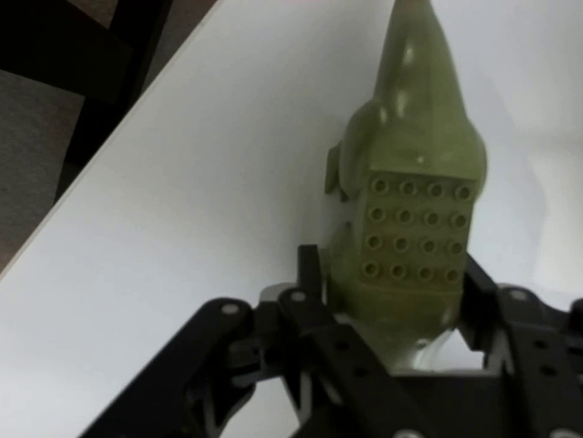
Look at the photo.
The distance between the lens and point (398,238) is 12.9 cm.
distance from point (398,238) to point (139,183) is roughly 10.8 cm
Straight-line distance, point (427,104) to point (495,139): 6.2 cm.
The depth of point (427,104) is 13.0 cm.
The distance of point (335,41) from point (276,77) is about 2.7 cm.
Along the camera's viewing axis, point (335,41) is 17.4 cm out.
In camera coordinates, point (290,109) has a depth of 17.7 cm.
